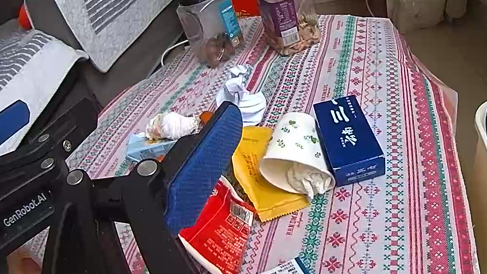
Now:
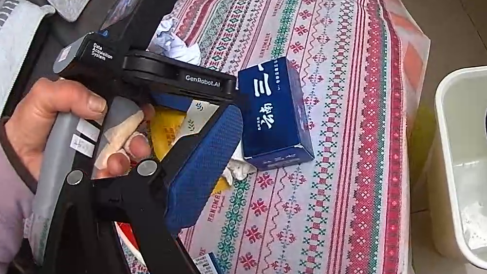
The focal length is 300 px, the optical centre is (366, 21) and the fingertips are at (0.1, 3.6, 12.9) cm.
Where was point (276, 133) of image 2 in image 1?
[360, 149]
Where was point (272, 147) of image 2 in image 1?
[357, 158]
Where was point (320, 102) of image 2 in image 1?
[382, 131]
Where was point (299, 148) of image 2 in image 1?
[381, 159]
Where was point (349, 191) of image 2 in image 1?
[419, 193]
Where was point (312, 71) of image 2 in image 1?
[371, 111]
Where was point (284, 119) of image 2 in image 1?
[365, 138]
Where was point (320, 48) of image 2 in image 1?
[375, 94]
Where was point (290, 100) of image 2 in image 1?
[366, 124]
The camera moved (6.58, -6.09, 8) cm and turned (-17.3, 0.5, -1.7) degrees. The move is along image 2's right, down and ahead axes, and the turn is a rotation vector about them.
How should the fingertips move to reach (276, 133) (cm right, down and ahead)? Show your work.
Match in image 1: (360, 149)
Lens distortion: large, but it has little effect on this depth
With the camera's turn undone = (360, 149) rotated by (17.3, -0.5, 1.7) degrees = (356, 51)
Disparity in y = 51 - 133 = -82 px
Pixels from centre = 51 - 21 = 30 px
Depth = (focal length × move down - pixels from centre × move ahead) / disparity = (300 × (-6.09) - 30 × 8) / (-82) = (-1827 - 240) / (-82) = -2067 / (-82) = 25.2 cm
Right of the camera ≈ -8.2 cm
Down from the camera ≈ 10.2 cm
Offset = (right, down, depth) - fingertips = (-8.2, 10.2, 25.2) - (0.1, 3.6, 12.9) = (-8.3, 6.6, 12.3) cm
Would the fingertips close on that exact spot? no
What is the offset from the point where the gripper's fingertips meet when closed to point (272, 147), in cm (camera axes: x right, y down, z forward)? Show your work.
Match in image 1: (357, 158)
Lens distortion: large, but it has little effect on this depth
With the camera's turn undone = (357, 158) rotated by (17.3, -0.5, 1.7) degrees = (353, 59)
Disparity in y = 59 - 147 = -88 px
Pixels from centre = 59 - 21 = 38 px
Depth = (focal length × move down - pixels from centre × move ahead) / disparity = (300 × (-6.09) - 38 × 8) / (-88) = (-1827 - 304) / (-88) = -2131 / (-88) = 24.2 cm
Right of the camera ≈ -8.3 cm
Down from the camera ≈ 11.2 cm
Offset = (right, down, depth) - fingertips = (-8.3, 11.2, 24.2) - (0.1, 3.6, 12.9) = (-8.4, 7.6, 11.3) cm
Would the fingertips close on that exact spot? no
